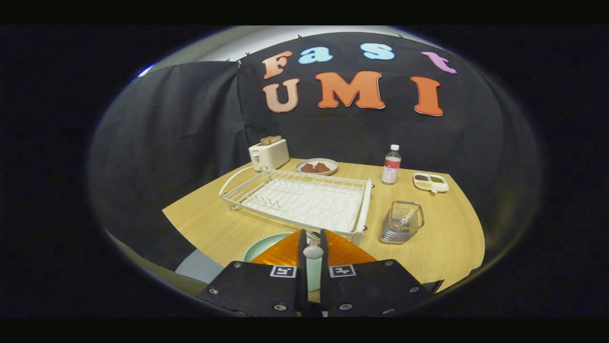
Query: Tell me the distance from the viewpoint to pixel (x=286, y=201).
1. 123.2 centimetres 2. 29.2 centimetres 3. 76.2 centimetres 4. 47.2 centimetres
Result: 4. 47.2 centimetres
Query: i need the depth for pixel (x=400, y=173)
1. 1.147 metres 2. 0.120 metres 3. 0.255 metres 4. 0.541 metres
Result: 4. 0.541 metres
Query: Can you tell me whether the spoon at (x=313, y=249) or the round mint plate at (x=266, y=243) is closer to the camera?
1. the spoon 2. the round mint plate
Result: 1. the spoon
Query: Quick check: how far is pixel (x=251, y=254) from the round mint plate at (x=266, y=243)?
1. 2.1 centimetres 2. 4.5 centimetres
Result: 2. 4.5 centimetres
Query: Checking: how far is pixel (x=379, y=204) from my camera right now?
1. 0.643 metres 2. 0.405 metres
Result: 2. 0.405 metres
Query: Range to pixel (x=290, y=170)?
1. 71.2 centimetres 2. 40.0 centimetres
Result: 1. 71.2 centimetres
